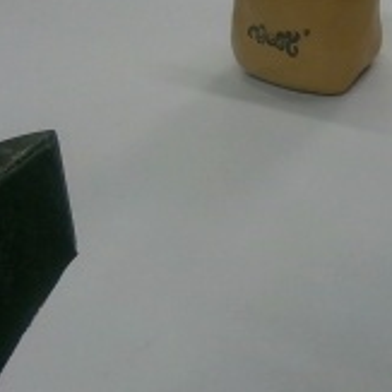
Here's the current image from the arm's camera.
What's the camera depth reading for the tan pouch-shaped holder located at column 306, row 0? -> 242 mm
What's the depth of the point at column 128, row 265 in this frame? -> 214 mm
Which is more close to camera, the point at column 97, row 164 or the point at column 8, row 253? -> The point at column 8, row 253
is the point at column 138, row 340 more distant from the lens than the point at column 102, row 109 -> Nope
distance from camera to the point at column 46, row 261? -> 87 mm
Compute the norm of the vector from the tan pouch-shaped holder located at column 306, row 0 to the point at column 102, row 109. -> 131 mm
